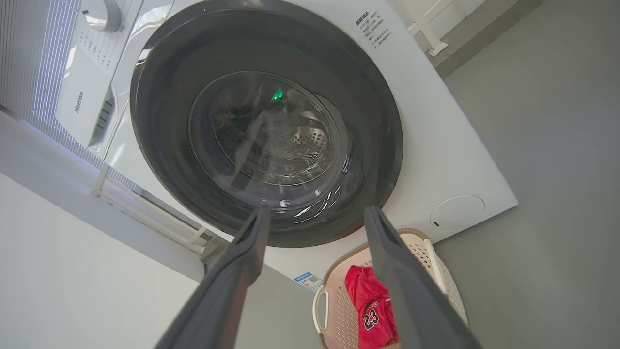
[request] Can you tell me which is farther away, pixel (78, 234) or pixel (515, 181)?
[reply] pixel (78, 234)
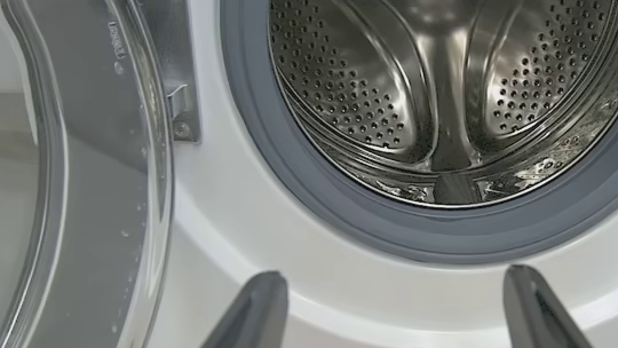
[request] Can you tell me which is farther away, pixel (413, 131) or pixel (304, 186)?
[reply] pixel (413, 131)
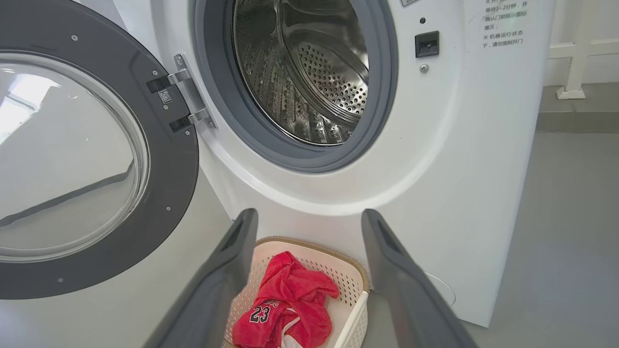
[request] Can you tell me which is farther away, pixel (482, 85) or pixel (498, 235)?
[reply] pixel (498, 235)
